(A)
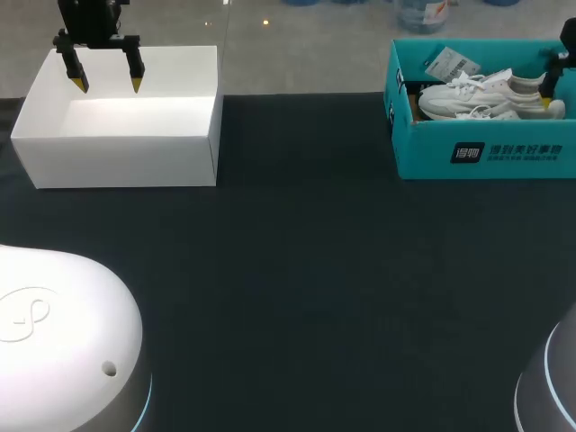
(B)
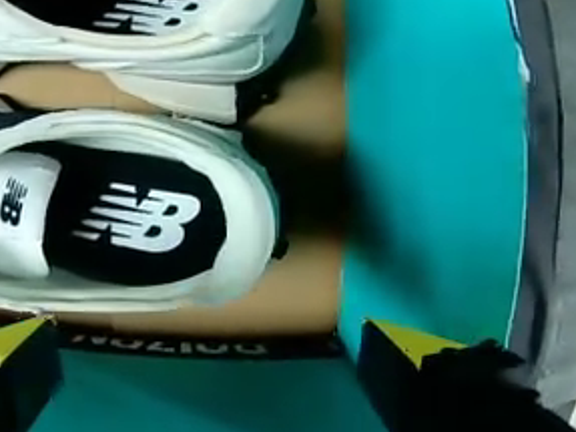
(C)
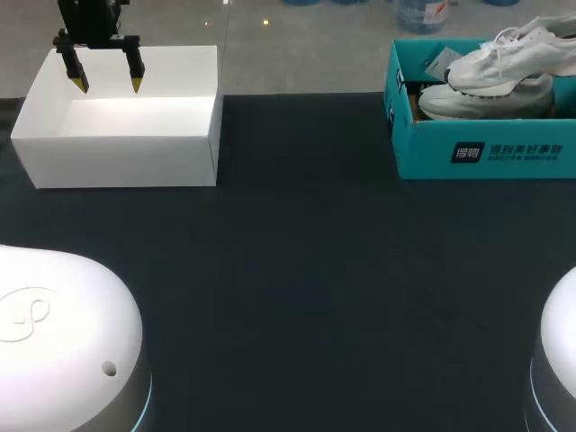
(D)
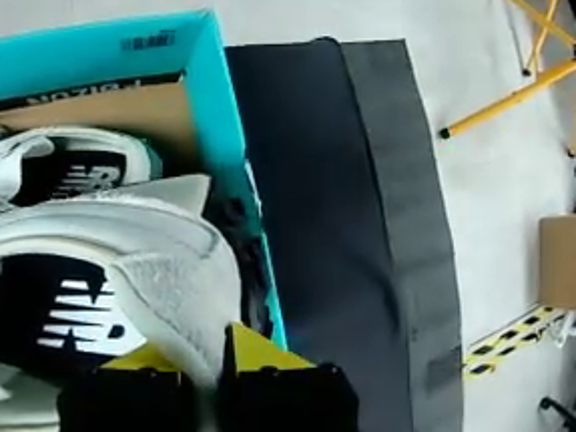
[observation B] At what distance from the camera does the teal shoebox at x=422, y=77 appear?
Approximately 157 mm
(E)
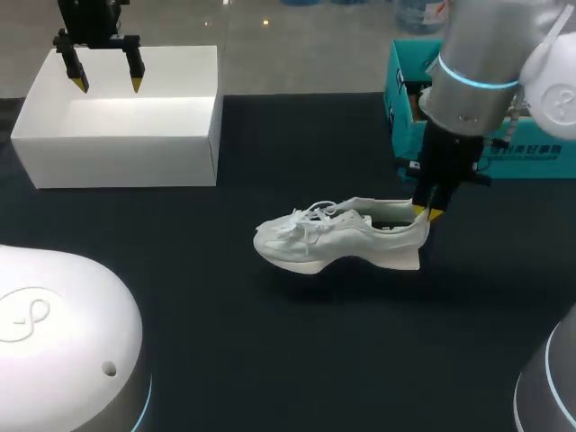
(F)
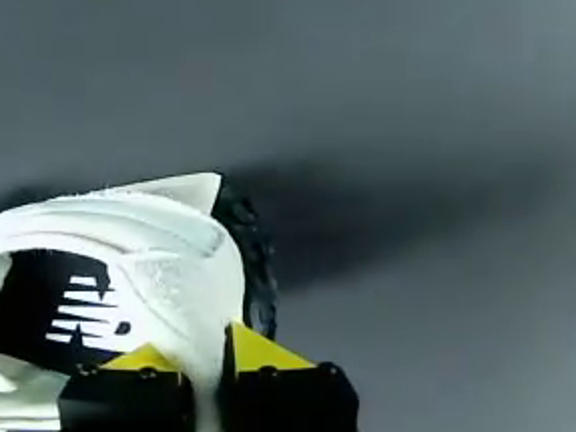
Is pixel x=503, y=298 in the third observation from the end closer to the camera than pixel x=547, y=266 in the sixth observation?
Nope
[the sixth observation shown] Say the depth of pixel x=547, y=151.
Approximately 313 mm
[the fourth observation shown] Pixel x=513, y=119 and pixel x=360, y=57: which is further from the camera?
Pixel x=513, y=119
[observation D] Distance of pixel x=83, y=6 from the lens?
Approximately 1075 mm
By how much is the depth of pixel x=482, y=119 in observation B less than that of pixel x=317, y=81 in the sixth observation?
159 mm
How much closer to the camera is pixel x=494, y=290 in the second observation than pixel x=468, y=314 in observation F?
201 mm
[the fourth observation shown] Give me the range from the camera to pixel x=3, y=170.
Approximately 244 mm
